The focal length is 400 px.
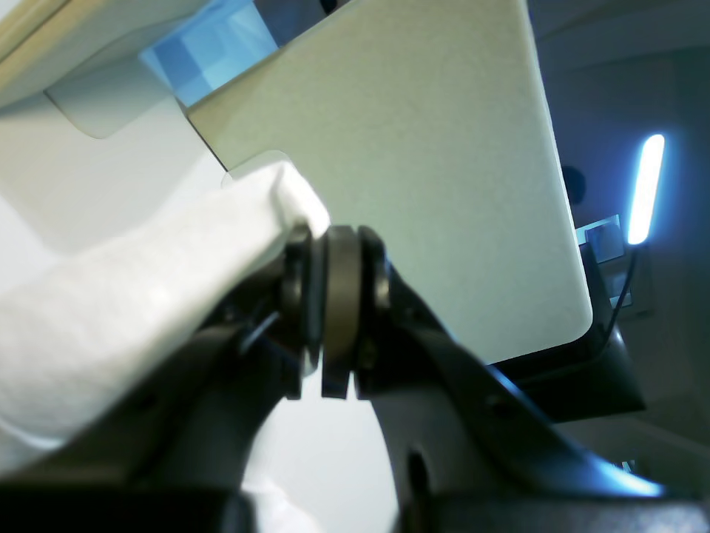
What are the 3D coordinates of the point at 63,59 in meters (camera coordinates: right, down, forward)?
(-0.230, -0.164, 0.305)

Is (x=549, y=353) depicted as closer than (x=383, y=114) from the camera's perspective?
No

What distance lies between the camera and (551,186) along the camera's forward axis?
0.64 meters

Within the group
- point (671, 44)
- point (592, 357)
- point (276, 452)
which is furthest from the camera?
point (671, 44)

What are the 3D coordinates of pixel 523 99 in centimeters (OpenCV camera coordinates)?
(22.9, -22.8, 56.3)

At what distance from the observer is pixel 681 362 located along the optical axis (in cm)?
310.9

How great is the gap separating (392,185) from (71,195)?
1.471 ft

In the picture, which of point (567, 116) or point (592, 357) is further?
point (567, 116)

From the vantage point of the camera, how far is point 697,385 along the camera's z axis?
3102 millimetres

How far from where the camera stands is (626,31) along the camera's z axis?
247.3 centimetres

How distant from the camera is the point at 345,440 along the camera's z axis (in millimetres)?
626

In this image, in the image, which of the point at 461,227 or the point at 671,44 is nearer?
the point at 461,227

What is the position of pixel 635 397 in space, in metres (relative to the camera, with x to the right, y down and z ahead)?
(0.869, 0.406, 1.281)

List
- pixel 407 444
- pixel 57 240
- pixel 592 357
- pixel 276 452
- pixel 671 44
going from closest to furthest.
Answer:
pixel 407 444 → pixel 57 240 → pixel 276 452 → pixel 592 357 → pixel 671 44

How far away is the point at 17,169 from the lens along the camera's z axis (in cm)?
31.6

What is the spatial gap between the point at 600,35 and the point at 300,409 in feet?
9.76

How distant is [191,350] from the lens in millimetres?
73

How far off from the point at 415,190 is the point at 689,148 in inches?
112.89

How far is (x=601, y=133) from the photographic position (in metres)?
2.79

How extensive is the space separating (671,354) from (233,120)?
3.71 meters

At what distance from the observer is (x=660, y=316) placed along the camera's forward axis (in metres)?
3.07

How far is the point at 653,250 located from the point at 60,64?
3516 millimetres
